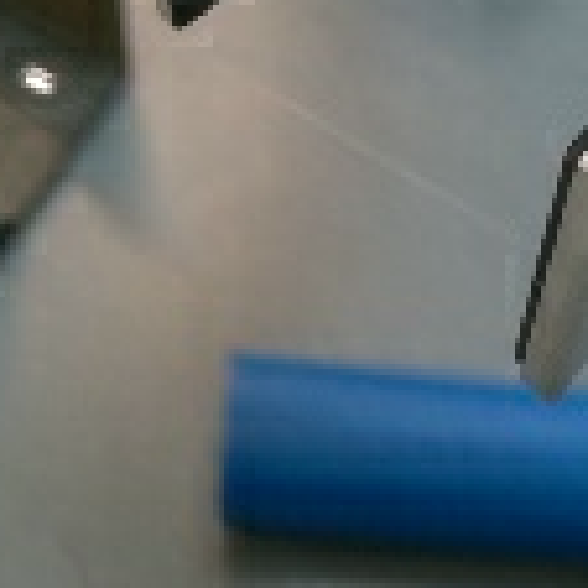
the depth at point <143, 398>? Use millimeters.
Its depth is about 282 millimeters.
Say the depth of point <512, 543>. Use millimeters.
Estimated at 245 millimeters.
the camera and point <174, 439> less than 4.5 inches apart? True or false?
false
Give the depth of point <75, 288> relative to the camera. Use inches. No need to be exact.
Roughly 12 inches.
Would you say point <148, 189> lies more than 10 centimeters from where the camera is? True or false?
true
